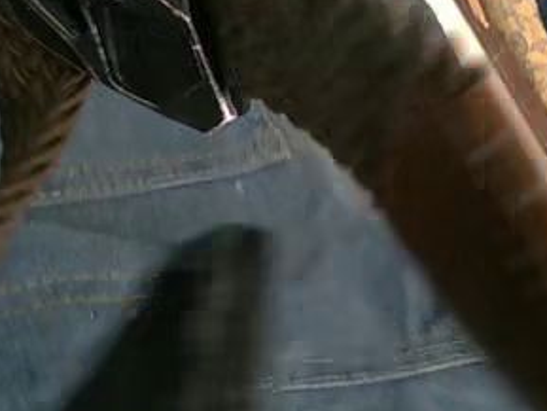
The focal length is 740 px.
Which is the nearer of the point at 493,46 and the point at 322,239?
the point at 322,239

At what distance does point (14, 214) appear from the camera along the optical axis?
122mm

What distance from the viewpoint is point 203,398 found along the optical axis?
65 mm

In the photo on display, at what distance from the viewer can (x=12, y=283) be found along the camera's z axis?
0.631 feet

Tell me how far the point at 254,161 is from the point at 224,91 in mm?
181

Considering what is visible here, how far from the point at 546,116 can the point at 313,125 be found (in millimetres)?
508

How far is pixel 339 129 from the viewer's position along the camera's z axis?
87mm

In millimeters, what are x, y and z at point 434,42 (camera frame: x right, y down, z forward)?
(16, -16, 73)

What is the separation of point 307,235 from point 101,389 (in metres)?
0.22

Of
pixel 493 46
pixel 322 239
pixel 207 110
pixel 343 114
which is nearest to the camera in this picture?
pixel 343 114

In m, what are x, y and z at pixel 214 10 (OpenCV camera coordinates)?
(-0.008, -0.026, 0.103)

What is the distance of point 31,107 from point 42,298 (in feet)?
0.29

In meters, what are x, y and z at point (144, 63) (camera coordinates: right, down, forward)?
(-0.018, -0.020, 0.108)

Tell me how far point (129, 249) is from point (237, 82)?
12.7 centimetres

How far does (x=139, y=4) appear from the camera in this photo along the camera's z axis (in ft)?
0.33

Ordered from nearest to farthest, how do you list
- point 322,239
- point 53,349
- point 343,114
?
point 343,114 → point 53,349 → point 322,239

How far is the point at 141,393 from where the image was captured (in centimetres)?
6.5

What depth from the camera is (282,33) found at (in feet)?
0.31

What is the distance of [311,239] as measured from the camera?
28.9 cm

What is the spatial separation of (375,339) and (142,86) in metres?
0.19

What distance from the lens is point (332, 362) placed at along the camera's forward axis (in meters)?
0.26

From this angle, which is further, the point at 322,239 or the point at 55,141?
the point at 322,239
